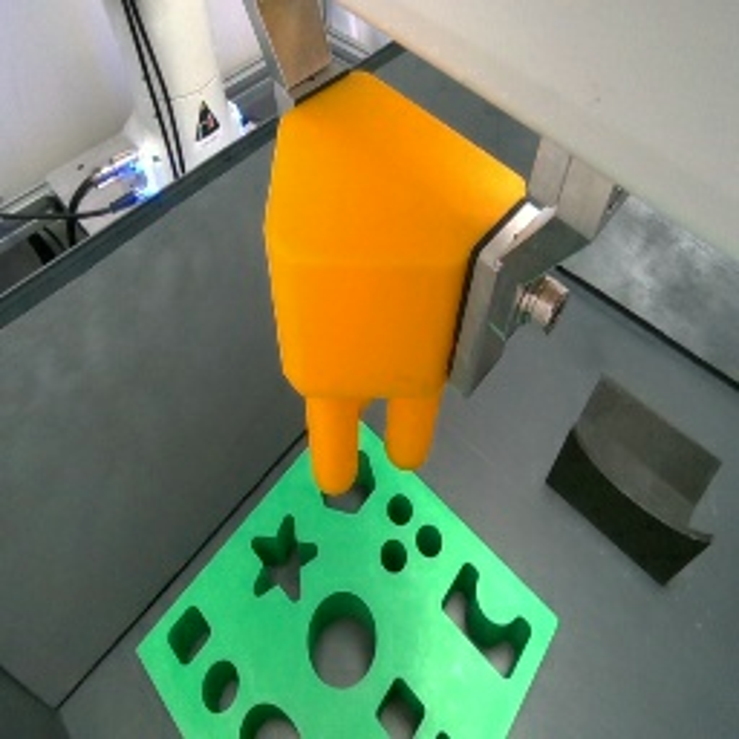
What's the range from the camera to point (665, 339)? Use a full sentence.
The camera sees point (665, 339) at a depth of 54.0 cm.

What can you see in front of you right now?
An orange piece with rounded prongs is held above a green board with cut-out shapes, with a dark curved block on the grey surface to the right and part of a white machine with cables in the background.

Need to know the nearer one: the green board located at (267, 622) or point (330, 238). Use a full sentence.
Between the green board located at (267, 622) and point (330, 238), the one that comes first in depth is point (330, 238).

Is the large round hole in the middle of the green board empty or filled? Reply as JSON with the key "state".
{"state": "empty"}

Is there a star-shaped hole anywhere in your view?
Yes, there is.

